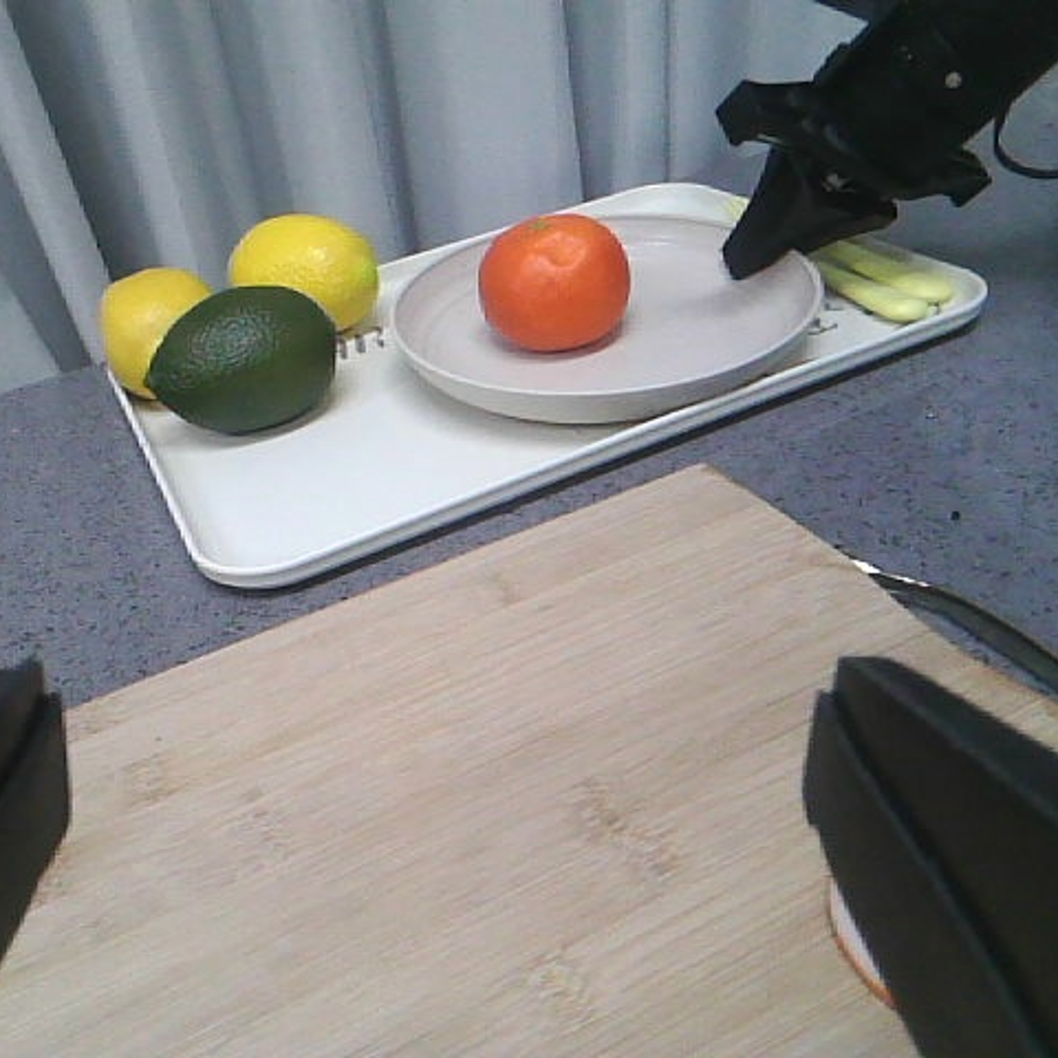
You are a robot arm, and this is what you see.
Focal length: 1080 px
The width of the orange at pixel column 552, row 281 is 6.9 cm.
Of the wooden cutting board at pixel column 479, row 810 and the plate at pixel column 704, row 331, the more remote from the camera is the plate.
